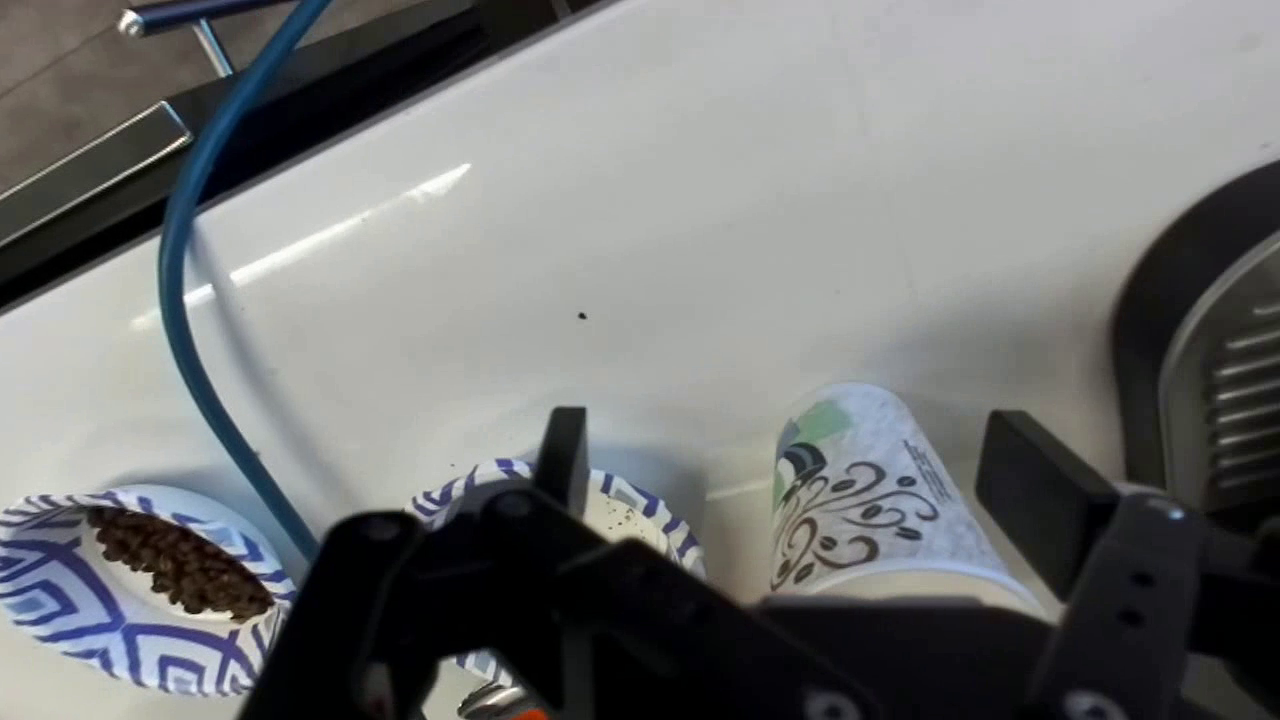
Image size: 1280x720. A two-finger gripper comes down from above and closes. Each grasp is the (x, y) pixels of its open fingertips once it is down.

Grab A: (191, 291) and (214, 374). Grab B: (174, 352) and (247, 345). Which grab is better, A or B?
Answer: B

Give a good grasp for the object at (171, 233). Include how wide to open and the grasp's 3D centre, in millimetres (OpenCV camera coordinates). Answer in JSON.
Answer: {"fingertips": [[157, 341], [283, 386]], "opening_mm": 54, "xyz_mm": [-184, 0, 318]}

